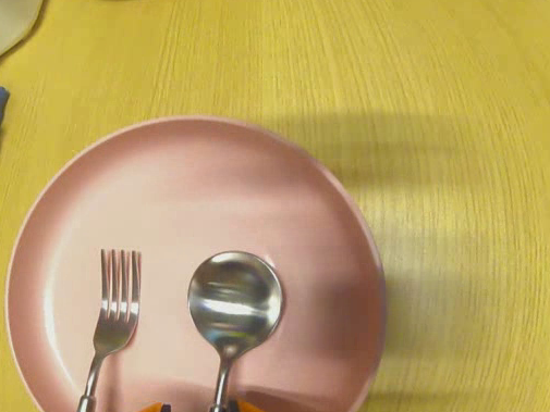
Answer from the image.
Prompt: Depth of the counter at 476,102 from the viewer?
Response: 17.4 centimeters

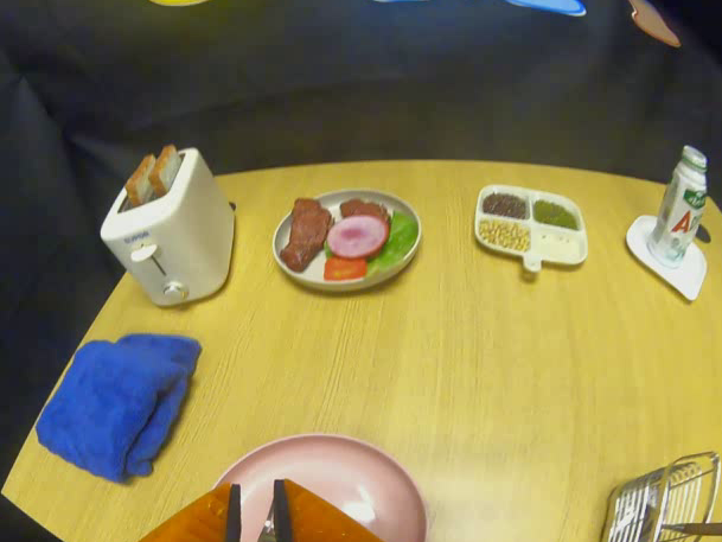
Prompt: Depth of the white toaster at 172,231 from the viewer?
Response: 38.5 centimeters

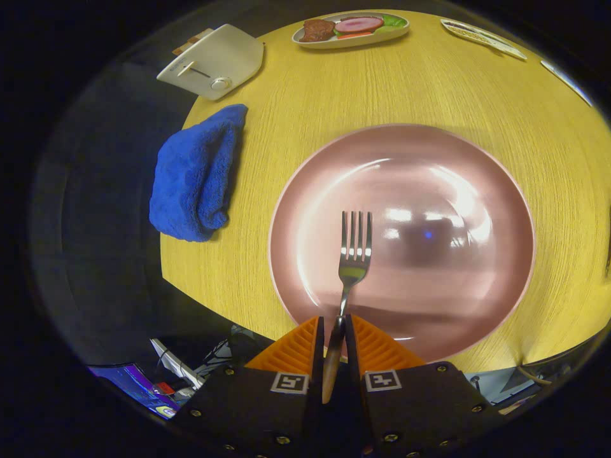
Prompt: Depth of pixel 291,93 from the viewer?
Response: 20.8 centimeters

